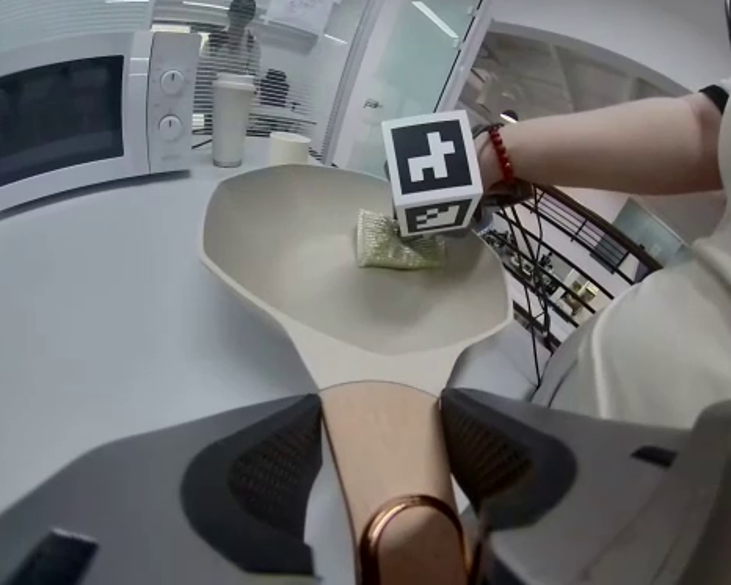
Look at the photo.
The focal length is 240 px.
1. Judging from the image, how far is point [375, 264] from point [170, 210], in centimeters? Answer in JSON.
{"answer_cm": 31.6}
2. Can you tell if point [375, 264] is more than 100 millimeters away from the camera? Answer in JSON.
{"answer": true}
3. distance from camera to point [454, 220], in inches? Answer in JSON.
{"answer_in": 7.5}
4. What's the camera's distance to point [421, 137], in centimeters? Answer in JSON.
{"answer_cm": 14.7}
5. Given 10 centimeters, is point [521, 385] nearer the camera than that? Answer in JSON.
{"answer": false}
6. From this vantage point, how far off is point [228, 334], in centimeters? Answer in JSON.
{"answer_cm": 19.1}
